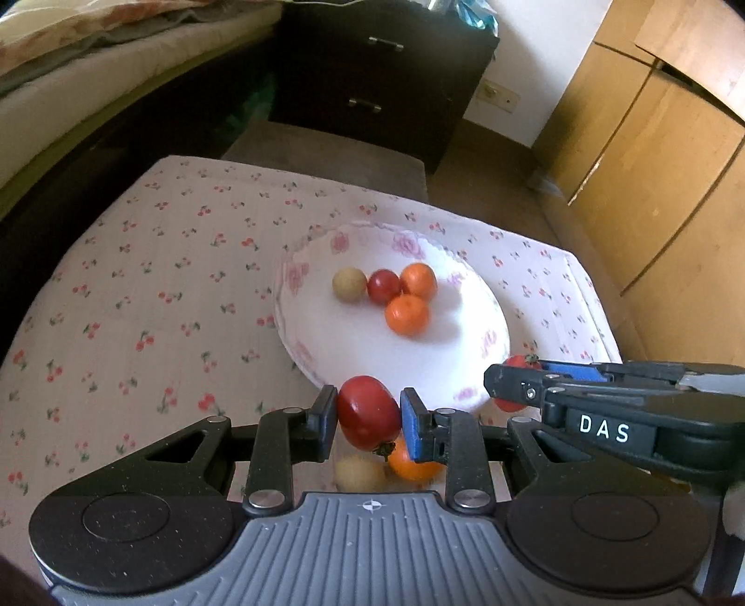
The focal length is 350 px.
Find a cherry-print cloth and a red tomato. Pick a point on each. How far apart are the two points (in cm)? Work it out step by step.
Cherry-print cloth: at (139, 289), depth ≈ 22.7 cm
Red tomato: at (368, 410), depth ≈ 14.0 cm
Gap across the image ≈ 18.9 cm
Depth gap = 22.7 - 14.0 = 8.7 cm
Total distance = √(gap across the image² + depth gap²) = √(18.9² + 8.7²) = 20.8 cm
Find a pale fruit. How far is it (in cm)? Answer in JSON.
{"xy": [358, 471], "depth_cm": 18.4}
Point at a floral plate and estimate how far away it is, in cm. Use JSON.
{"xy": [298, 284], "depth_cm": 25.5}
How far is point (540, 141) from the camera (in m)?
1.203
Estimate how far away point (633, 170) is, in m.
0.713
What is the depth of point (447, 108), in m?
0.850
